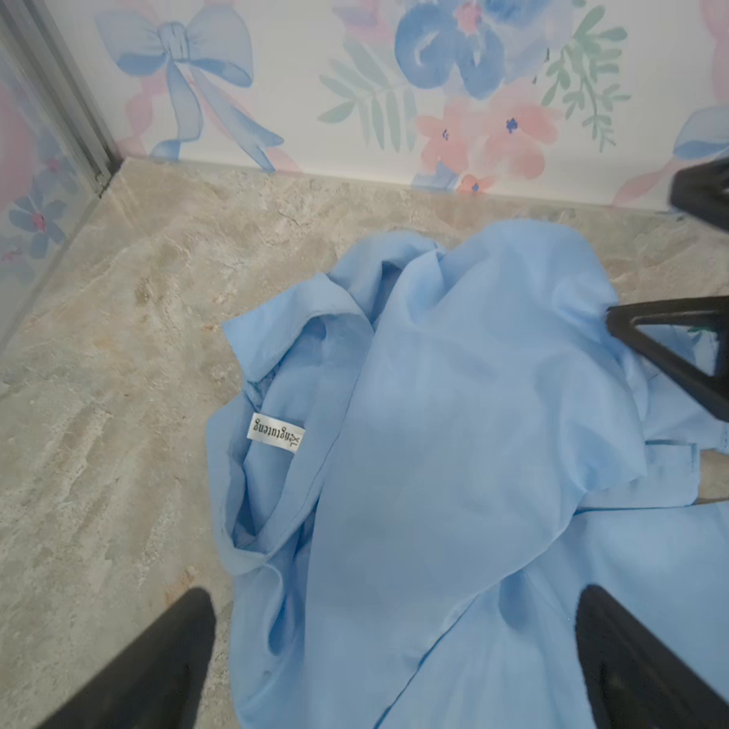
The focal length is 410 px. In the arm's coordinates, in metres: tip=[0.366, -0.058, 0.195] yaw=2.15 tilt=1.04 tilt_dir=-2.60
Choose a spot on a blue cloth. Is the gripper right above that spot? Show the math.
Blue cloth: at (483, 421)
Spot straight below the gripper: (379, 633)
Offset right in the image ≈ 0.054 m
Offset up in the image ≈ 0.090 m
Image right, in the arm's axes = (cos(yaw), sin(yaw)) = (cos(2.15), sin(2.15)) = (-0.547, 0.837)
Image up, in the arm's axes = (-sin(yaw), cos(yaw)) = (-0.837, -0.547)
Move = offset right × image right + offset up × image up = 0.054 × (-0.547, 0.837) + 0.090 × (-0.837, -0.547) = (-0.105, -0.004) m
Target = tip + move = (0.366, -0.058) + (-0.105, -0.004) = (0.261, -0.062) m
Length of the move = √((-0.105)² + (-0.004)²) = 0.105 m
Lined up (within 0.02 m)? 0.105 ≥ 0.02, so no
